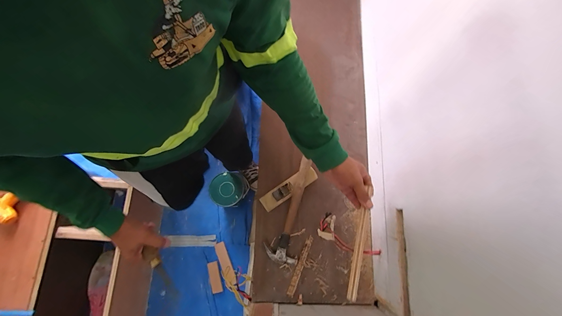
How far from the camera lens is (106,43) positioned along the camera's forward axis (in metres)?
0.199

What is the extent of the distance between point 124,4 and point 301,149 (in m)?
0.397

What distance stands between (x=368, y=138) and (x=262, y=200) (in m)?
0.387

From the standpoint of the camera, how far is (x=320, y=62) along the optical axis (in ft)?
2.736

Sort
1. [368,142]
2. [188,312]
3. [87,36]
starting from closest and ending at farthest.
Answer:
1. [87,36]
2. [368,142]
3. [188,312]

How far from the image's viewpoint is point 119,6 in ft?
0.605

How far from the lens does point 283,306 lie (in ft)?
2.198

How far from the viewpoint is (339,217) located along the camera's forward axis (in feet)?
2.409

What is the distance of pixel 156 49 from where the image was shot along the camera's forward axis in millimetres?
228

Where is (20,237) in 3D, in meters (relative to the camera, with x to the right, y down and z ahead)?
(-1.065, 0.327, 0.993)

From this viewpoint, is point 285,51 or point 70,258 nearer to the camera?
point 285,51

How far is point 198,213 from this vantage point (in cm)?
136.6

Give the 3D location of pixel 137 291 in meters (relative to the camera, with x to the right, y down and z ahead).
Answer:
(-0.686, 0.640, 1.162)

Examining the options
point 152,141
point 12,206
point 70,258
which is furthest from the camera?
point 70,258

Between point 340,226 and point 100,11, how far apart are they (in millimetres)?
708

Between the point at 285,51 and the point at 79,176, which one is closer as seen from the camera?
the point at 285,51

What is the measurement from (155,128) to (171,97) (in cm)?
6.8

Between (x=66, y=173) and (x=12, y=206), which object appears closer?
(x=66, y=173)

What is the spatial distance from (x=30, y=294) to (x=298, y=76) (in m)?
1.320

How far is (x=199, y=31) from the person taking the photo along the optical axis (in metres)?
0.240

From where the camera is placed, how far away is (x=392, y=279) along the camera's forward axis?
590mm

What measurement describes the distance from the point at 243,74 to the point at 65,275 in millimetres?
1283

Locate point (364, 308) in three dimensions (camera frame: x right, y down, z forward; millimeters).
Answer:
(227, 409, 659)
